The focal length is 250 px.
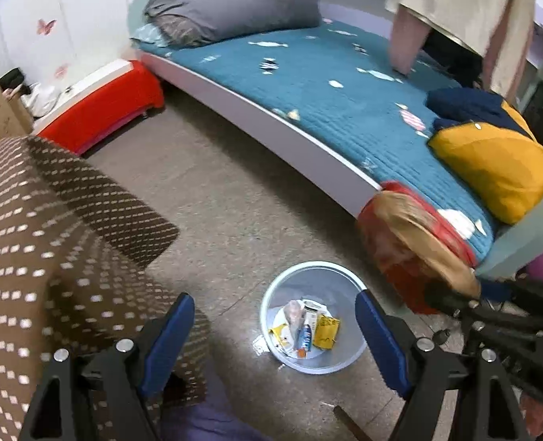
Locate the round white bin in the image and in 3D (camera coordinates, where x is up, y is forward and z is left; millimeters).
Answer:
[314, 317], at (-277, 658, -122)

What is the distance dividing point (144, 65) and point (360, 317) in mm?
1656

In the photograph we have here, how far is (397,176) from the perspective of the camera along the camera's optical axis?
1.448ft

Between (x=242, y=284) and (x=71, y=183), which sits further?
(x=242, y=284)

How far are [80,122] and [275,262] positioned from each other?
47.44 inches

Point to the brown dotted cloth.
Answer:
(33,243)

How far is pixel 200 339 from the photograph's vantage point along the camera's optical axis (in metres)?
0.258

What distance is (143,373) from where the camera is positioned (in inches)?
2.31

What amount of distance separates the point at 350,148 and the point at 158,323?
1.642ft

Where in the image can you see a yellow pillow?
(499, 168)

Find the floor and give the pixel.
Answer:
(232,187)

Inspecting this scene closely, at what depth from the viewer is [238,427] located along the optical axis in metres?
0.248

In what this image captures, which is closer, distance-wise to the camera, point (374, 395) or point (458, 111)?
point (458, 111)

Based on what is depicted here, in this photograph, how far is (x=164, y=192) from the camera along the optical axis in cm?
95.4

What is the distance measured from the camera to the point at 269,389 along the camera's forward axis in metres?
0.587

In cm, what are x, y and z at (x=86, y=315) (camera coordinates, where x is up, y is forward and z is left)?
(-4.6, 9.0, 9.3)

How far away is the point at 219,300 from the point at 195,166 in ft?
1.955

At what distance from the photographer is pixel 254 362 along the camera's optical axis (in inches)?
24.82

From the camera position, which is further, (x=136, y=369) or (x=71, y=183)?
(x=71, y=183)

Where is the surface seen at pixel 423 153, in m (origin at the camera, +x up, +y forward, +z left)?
(0.162, 0.480, -0.357)

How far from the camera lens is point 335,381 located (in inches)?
23.45
